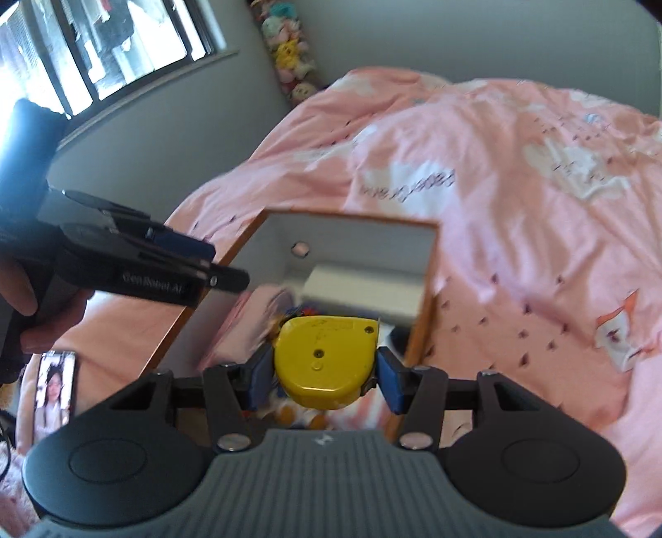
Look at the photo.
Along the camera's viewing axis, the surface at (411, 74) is 34.0 inches out.
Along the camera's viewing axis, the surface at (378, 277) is 14.9 inches out.
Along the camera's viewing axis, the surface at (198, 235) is 21.9 inches out.
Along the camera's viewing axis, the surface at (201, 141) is 59.1 inches out.
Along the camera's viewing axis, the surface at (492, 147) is 17.0 inches out.
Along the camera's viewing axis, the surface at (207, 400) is 3.0 inches out.
